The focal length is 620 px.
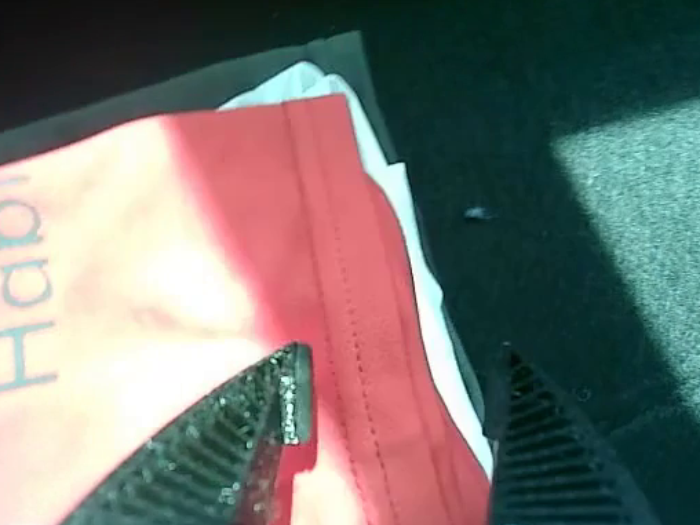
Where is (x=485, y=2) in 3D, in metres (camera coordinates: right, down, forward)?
(0.055, -0.106, 0.255)

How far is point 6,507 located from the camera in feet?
0.45

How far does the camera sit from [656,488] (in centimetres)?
22.8

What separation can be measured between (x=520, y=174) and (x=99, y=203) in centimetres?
15.6

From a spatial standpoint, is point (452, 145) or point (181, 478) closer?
point (181, 478)

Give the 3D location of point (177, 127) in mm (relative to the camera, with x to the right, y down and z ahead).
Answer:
(-46, -36, 167)

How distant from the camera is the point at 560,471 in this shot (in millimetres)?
93

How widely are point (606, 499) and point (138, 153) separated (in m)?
0.14

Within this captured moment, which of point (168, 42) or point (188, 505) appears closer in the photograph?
point (188, 505)

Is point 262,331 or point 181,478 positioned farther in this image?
point 262,331

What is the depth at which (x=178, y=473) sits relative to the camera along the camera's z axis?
0.09 m

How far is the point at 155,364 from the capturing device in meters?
0.15

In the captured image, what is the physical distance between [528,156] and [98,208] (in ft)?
0.53

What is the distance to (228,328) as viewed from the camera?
15.4cm

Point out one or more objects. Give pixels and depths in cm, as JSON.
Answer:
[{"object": "red shirt", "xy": [143, 301], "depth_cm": 15.6}]

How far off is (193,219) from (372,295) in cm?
5.0

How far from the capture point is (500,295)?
23.3 centimetres

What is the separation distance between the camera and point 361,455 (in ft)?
0.48
